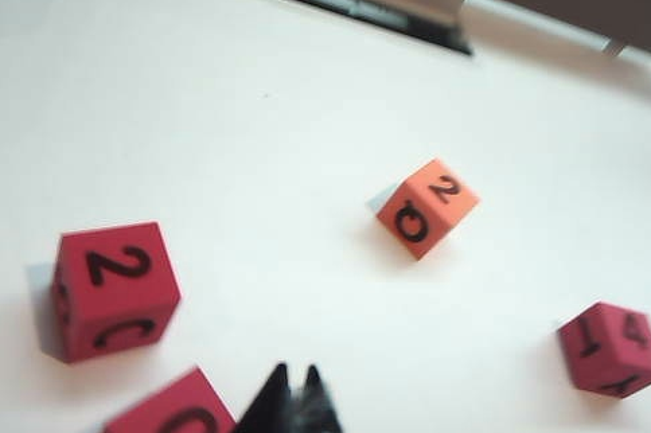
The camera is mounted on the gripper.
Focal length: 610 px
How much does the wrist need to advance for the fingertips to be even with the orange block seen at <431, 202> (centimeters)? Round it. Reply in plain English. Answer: Along the tool axis, the orange block seen at <431, 202> sits beyond the tool tip by 32 centimetres.
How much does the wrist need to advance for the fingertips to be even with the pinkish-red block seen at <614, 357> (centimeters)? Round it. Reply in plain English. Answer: Along the tool axis, the pinkish-red block seen at <614, 357> sits beyond the tool tip by 25 centimetres.
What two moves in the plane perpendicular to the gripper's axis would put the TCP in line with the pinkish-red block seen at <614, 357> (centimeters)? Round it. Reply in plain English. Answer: The alignment correction needed for the pinkish-red block seen at <614, 357> in the gripper's frame is 20 centimetres to the right and 27 centimetres down.
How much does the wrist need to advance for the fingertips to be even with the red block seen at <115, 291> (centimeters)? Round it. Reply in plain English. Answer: Along the tool axis, the red block seen at <115, 291> sits beyond the tool tip by 17 centimetres.
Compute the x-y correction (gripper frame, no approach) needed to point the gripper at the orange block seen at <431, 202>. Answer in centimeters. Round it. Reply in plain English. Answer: The in-plane displacement from the gripper axis to the orange block seen at <431, 202> amounts to 6 centimetres to the right and 19 centimetres down.
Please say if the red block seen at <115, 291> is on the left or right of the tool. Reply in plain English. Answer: To reach the red block seen at <115, 291>, the hand has to go left.
